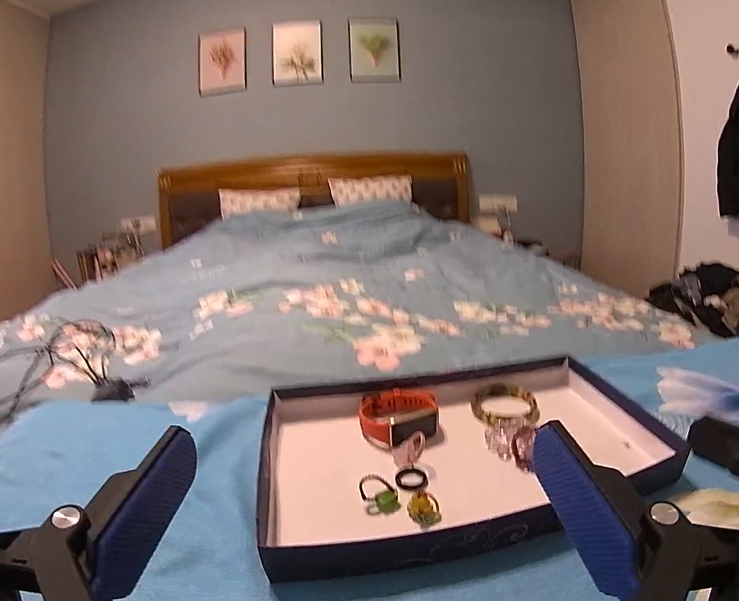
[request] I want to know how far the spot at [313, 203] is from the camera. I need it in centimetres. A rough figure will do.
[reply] 219 centimetres
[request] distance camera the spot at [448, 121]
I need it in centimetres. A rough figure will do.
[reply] 230 centimetres
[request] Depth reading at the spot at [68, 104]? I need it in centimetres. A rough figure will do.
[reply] 201 centimetres
